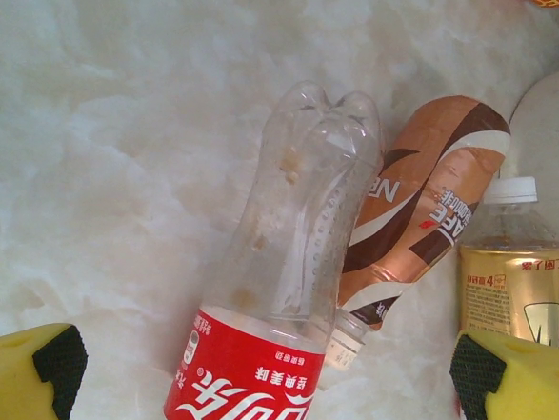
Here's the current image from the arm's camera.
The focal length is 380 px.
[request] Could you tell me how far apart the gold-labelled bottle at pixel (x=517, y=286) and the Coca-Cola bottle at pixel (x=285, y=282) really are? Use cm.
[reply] 16.7
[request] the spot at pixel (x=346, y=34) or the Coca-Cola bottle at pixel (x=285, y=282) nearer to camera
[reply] Coca-Cola bottle at pixel (x=285, y=282)
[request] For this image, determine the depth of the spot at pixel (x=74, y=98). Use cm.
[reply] 16.7
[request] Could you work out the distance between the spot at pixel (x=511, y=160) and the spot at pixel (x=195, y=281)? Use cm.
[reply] 26.4
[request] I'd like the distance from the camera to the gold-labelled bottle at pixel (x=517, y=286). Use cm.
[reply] 23.6
